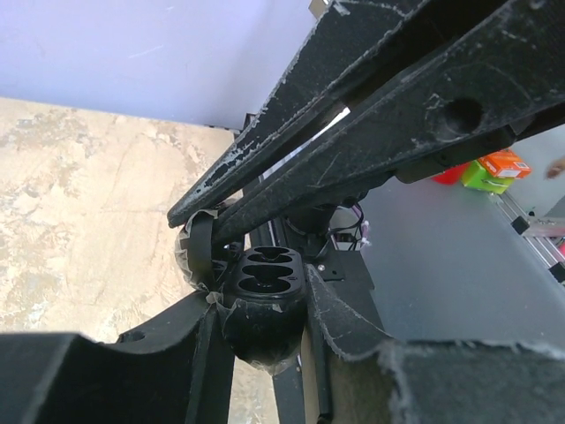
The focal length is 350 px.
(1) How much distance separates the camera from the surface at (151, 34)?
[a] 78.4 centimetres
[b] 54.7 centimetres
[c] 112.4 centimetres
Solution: b
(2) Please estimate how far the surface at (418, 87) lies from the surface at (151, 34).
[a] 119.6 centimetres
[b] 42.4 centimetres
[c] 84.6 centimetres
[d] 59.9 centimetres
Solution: d
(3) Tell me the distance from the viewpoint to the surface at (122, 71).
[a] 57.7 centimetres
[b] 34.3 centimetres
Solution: a
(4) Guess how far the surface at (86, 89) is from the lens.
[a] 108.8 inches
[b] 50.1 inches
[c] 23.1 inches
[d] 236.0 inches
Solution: c
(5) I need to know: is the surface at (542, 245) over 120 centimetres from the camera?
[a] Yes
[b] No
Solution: b
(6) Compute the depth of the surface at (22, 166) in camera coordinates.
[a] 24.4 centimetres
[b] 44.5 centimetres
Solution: b
